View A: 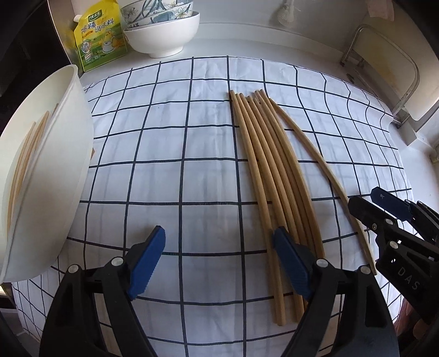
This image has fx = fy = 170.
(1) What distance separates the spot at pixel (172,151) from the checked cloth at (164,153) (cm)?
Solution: 0.8 cm
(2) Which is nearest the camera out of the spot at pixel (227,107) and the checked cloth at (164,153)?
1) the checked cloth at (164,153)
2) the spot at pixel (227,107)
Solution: 1)
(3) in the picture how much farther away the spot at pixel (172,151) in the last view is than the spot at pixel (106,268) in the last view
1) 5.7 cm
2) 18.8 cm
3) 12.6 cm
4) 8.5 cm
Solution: 4)
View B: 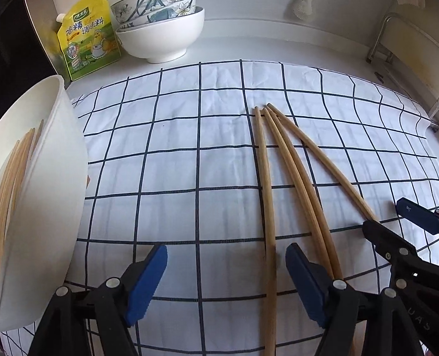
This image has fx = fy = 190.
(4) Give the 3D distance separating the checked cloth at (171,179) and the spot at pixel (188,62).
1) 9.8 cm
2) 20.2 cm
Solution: 2)
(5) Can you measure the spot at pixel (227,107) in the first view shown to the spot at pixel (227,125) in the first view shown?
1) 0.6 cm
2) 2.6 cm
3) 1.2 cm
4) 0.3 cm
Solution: 2)
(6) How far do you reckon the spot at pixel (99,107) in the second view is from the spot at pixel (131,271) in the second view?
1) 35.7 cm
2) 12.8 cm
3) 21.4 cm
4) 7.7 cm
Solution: 3)
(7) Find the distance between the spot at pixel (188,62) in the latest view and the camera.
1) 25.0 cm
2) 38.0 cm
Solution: 1)
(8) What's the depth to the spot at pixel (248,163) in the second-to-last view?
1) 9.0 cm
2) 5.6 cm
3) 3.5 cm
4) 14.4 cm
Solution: 4)
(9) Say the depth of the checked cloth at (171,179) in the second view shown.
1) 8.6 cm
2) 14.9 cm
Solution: 2)
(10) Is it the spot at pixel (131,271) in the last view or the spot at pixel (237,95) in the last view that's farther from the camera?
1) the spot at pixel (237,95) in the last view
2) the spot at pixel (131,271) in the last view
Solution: 1)
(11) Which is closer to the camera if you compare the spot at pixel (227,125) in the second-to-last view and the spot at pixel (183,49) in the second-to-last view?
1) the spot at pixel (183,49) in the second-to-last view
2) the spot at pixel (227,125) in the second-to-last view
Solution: 2)
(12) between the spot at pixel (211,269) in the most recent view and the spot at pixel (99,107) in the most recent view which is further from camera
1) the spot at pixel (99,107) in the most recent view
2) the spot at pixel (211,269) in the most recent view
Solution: 1)
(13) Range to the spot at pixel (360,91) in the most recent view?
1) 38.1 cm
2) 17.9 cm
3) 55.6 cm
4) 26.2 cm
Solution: 2)
